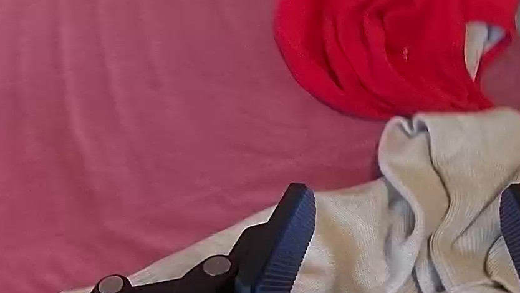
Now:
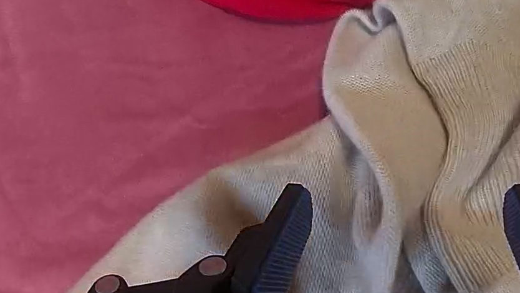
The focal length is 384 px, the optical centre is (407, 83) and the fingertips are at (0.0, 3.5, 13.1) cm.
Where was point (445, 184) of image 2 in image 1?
[445, 228]
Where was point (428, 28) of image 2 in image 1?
[445, 138]
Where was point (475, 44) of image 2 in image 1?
[473, 152]
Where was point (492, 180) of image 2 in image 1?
[472, 232]
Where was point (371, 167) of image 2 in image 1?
[410, 205]
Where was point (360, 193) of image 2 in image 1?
[396, 221]
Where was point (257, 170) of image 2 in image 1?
[339, 199]
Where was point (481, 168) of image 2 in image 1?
[466, 224]
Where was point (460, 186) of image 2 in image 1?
[453, 231]
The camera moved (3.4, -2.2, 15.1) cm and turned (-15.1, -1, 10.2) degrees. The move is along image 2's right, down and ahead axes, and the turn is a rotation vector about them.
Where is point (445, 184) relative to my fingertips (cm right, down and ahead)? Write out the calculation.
Match in image 1: (445, 228)
Lens distortion: too large to triangulate
Depth ≈ 19.5 cm
Right of the camera ≈ 2.0 cm
Down from the camera ≈ 5.3 cm
From the fingertips = (right, down, depth) - fingertips = (2.0, 5.3, 19.5) - (0.0, 3.5, 13.1) = (2.0, 1.8, 6.4) cm
Between the fingers? no
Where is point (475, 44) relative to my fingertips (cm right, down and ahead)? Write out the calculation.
Match in image 1: (473, 152)
Lens distortion: small
With the camera's turn undone = (473, 152) rotated by (15.1, 1, -10.2) degrees = (481, 37)
Disparity in y = 37 - 44 = -7 px, too small to triangulate
Depth ≈ 22.9 cm
Right of the camera = (x - centre x) · depth / focal length = (475 - 407) · 22.9 / 384 = 4.1 cm
Down from the camera = (y - centre y) · depth / focal length = (44 - 83) · 22.9 / 384 = -2.3 cm
From the fingertips = (right, down, depth) - fingertips = (4.1, -2.3, 22.9) - (0.0, 3.5, 13.1) = (4.1, -5.8, 9.8) cm
Between the fingers? no
